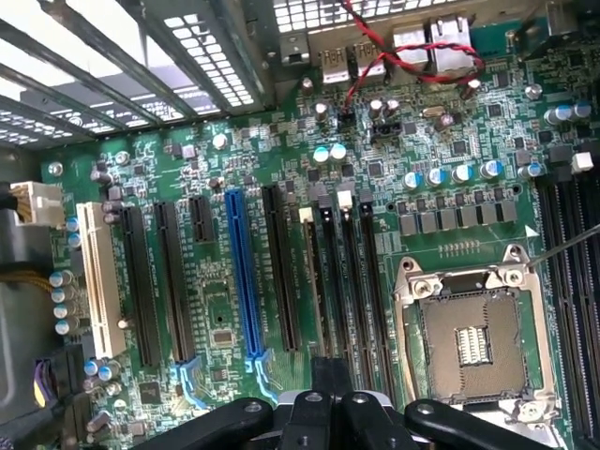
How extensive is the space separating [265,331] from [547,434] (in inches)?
5.96

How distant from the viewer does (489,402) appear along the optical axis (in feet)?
0.641

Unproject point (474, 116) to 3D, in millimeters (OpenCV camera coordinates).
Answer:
(95, -61, 198)

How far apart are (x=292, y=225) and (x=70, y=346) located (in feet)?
0.480

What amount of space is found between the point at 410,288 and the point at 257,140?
0.384 ft

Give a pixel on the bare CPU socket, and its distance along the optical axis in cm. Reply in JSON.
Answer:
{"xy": [470, 345], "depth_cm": 19.7}

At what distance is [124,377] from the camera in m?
0.214

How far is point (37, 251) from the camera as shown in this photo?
0.699ft

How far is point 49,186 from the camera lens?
0.682 ft

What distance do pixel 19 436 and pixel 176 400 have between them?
7.8cm

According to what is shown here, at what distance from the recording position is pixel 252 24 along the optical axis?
0.492ft

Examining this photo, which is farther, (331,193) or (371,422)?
(331,193)

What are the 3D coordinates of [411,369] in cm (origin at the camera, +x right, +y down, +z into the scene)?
(6.1, 7.6, 19.9)

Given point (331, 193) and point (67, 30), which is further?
point (331, 193)

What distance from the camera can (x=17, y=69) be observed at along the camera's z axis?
133 millimetres

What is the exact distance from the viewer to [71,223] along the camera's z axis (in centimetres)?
20.8

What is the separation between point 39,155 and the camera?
21.9 cm

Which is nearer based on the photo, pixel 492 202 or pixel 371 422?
pixel 371 422
